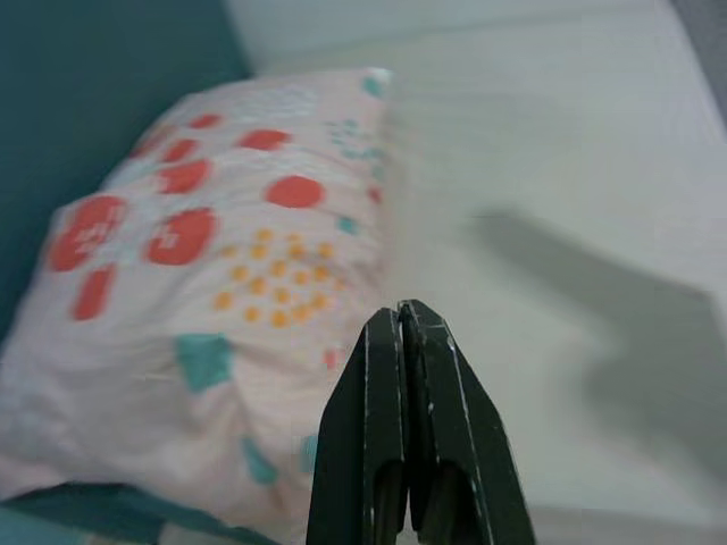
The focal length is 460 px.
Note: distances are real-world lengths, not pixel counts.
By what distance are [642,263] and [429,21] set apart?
0.669 meters

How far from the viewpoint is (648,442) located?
0.318 m

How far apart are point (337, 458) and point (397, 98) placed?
0.762 metres

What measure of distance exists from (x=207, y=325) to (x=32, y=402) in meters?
0.184

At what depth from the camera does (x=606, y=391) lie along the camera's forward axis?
348 mm

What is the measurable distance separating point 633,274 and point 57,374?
1.641 feet

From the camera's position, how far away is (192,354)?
34.6 centimetres

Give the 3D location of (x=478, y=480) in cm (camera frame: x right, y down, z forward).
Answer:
(1.5, 2.8, 6.3)

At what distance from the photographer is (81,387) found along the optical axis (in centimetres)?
37.7

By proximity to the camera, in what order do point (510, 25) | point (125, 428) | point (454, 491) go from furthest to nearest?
point (510, 25)
point (125, 428)
point (454, 491)

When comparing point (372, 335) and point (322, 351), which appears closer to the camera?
point (372, 335)

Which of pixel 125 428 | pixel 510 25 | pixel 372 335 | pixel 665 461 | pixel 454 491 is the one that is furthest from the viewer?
pixel 510 25

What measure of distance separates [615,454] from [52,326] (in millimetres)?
453

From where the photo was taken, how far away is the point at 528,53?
0.764 m

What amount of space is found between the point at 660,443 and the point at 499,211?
274 mm

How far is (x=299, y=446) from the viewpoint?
32.8 centimetres

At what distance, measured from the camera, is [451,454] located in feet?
0.214

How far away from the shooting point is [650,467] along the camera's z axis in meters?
0.308

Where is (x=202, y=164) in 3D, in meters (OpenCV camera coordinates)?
(-0.170, -0.113, 0.479)

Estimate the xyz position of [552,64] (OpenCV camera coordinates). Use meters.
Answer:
(0.292, -0.333, 0.740)

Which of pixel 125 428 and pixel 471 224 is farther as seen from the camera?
pixel 471 224

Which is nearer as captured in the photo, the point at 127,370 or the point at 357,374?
the point at 357,374

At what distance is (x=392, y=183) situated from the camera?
60.2cm
